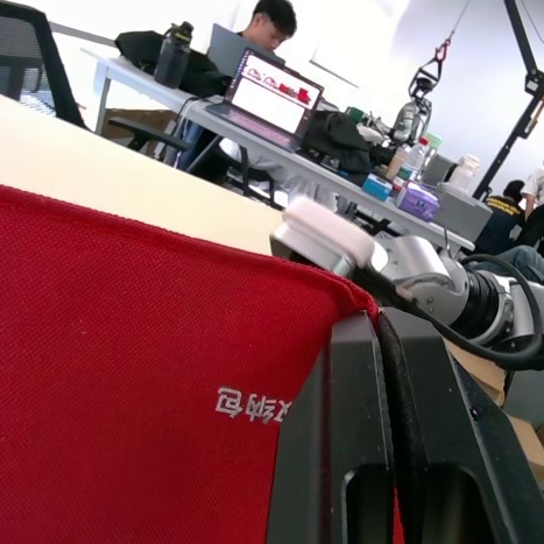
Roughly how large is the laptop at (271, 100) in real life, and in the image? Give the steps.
Real size: about 27.2 cm
Endpoints: (232, 81), (310, 120)
Size in pixels = sqrt((310 - 232)^2 + (120 - 81)^2) = 87 px
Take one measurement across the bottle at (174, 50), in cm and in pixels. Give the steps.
Real size: about 17.7 cm
Endpoints: (166, 85), (182, 22)
Size in pixels = sqrt((182 - 166)^2 + (85 - 22)^2) = 65 px
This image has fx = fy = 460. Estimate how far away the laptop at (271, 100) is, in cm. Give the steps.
Distance from the camera = focal length * real size / size in pixels = 460 * 27.2 / 87 = 143.8 cm
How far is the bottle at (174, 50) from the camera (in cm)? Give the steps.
Distance from the camera = focal length * real size / size in pixels = 460 * 17.7 / 65 = 125.3 cm
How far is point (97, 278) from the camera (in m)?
0.10
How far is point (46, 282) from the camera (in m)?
0.10
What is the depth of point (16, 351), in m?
0.10
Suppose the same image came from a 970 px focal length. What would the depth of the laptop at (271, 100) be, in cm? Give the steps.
Distance from the camera = focal length * real size / size in pixels = 970 * 27.2 / 87 = 303.3 cm
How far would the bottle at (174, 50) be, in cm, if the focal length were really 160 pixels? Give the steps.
Distance from the camera = focal length * real size / size in pixels = 160 * 17.7 / 65 = 43.6 cm
